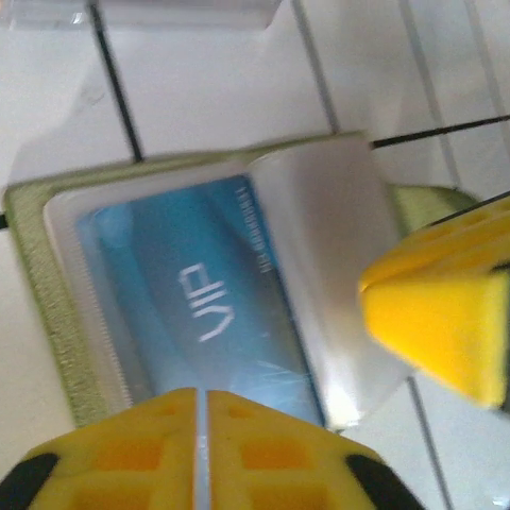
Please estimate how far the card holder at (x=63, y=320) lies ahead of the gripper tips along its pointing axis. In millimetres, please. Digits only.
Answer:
17
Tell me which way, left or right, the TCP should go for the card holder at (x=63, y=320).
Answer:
left
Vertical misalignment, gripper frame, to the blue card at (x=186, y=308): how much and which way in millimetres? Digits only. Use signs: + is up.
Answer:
9
